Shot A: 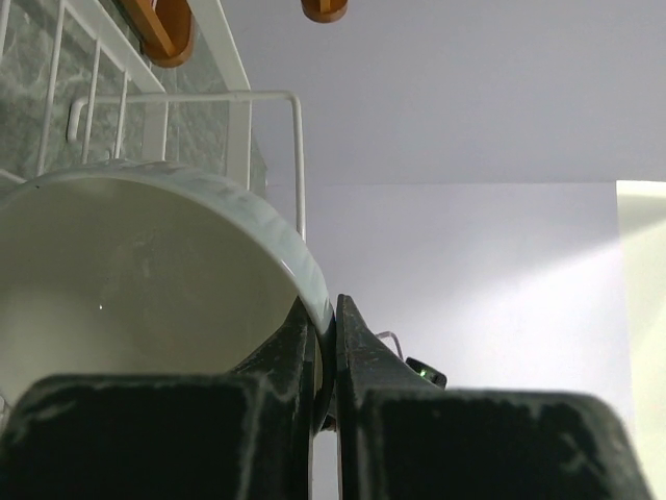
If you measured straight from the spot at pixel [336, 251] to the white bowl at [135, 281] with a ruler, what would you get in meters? 0.838 m
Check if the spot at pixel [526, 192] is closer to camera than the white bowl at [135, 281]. no
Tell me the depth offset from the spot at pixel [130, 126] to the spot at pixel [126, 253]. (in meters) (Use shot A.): -0.169 m
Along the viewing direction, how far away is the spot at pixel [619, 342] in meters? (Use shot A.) 0.940 m
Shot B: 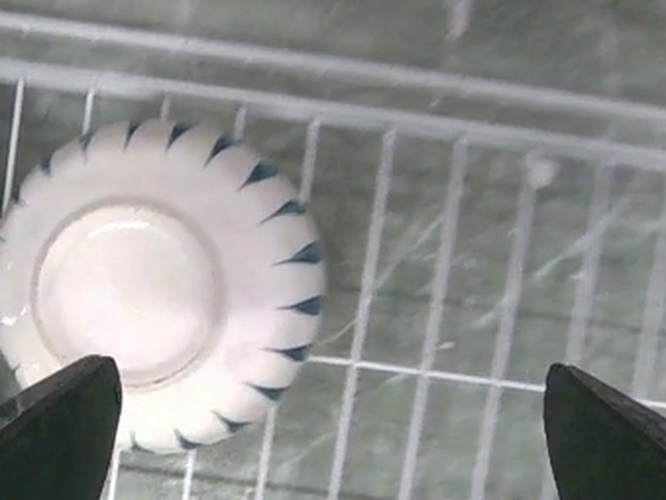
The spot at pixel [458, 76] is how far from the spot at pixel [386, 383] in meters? 0.131 m
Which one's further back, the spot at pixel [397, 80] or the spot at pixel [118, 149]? the spot at pixel [397, 80]
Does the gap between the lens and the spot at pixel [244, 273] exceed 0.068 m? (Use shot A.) yes
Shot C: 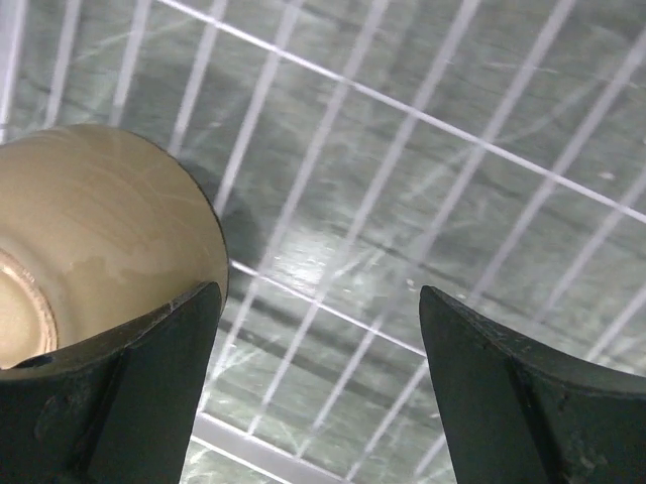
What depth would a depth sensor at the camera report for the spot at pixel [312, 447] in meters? 0.246 m
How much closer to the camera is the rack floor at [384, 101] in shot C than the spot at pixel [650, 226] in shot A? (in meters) 0.844 m
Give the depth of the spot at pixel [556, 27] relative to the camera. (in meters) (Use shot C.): 0.161 m
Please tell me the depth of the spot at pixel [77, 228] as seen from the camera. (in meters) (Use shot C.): 0.140 m
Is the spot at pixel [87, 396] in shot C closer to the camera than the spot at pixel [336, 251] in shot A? yes
